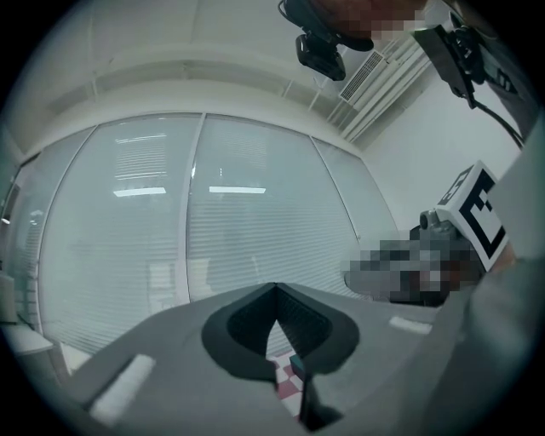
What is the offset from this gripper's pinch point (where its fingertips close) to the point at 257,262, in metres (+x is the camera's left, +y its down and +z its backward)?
(0.078, 0.141, -0.425)

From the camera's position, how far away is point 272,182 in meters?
0.751

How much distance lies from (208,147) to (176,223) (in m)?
0.507

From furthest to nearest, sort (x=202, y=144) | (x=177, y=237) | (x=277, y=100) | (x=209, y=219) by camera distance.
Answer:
(x=277, y=100) → (x=202, y=144) → (x=209, y=219) → (x=177, y=237)

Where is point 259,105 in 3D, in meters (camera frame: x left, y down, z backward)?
(0.161, -1.253, -1.145)

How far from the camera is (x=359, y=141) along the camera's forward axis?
1.823m

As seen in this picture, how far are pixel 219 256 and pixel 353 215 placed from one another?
988 mm

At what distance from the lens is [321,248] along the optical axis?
0.688m

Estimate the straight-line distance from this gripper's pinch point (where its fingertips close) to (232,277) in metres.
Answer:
0.443

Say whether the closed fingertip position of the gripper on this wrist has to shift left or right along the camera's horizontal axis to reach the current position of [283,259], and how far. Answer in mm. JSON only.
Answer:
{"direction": "right", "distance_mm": 35}

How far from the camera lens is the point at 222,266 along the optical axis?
0.476 metres

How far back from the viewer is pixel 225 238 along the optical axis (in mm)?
525

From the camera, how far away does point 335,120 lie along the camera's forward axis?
181.2 cm

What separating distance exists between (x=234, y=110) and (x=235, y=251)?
4.024 ft

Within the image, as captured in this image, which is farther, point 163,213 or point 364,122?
point 364,122

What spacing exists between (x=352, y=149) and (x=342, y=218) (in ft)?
4.904

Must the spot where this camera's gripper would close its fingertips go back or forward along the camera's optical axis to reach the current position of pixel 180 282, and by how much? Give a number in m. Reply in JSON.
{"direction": "forward", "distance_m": 0.274}

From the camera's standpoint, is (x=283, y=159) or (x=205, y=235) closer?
(x=205, y=235)

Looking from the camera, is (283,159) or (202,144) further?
(283,159)

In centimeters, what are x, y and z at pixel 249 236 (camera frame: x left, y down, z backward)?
(11.2, 8.3, -56.9)

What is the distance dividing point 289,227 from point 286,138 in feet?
2.756

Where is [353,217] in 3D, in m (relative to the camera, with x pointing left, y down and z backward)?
(-0.635, -0.003, -0.923)

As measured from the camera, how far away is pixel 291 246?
24.66 inches

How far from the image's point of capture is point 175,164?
0.557m

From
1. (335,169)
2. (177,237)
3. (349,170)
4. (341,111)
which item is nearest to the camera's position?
(177,237)

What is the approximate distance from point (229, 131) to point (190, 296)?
1.022m

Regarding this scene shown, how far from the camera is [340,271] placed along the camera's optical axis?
67.2 centimetres
